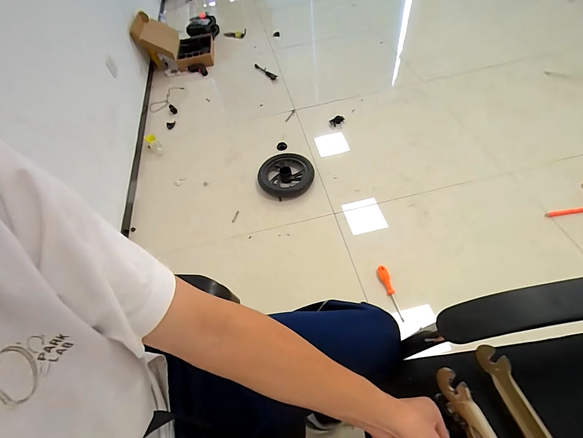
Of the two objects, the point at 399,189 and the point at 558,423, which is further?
the point at 399,189

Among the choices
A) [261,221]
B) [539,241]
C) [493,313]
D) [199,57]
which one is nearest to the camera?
[493,313]

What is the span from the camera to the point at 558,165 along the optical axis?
1.280 metres

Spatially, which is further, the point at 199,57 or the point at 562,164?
the point at 199,57

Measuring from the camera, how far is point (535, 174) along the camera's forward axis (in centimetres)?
126.1

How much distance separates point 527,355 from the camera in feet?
1.571

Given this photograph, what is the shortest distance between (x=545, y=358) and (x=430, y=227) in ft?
2.489

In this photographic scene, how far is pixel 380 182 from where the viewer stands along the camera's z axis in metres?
1.359

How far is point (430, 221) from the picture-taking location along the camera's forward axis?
119.9cm

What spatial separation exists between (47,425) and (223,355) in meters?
0.141

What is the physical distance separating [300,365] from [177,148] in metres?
1.615

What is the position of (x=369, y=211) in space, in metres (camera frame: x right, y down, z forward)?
(0.343, -0.034, 1.252)

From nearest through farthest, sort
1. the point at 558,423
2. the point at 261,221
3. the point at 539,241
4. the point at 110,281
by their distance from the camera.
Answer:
1. the point at 110,281
2. the point at 558,423
3. the point at 539,241
4. the point at 261,221

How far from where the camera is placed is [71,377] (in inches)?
8.99

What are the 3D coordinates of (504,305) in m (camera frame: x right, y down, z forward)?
(0.251, 0.102, 0.333)

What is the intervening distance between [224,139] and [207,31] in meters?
1.021

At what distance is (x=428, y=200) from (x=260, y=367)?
3.764 ft

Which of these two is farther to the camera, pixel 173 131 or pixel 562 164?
pixel 173 131

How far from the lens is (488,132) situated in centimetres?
141.8

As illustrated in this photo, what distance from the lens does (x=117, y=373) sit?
0.875ft

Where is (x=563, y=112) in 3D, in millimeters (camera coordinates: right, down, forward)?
(1372, -540, 1428)

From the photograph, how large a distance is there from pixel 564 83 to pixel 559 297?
6.511 feet

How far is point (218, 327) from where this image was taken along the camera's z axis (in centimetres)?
29.1
